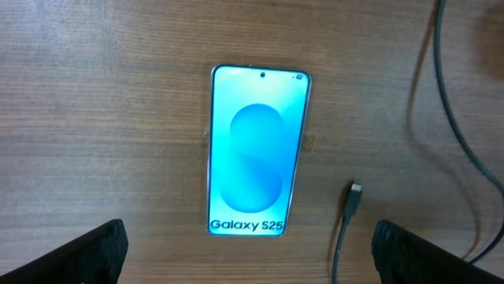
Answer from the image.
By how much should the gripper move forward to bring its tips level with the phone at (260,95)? 10.8 cm
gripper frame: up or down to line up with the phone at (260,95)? up
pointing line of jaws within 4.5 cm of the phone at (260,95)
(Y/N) Y
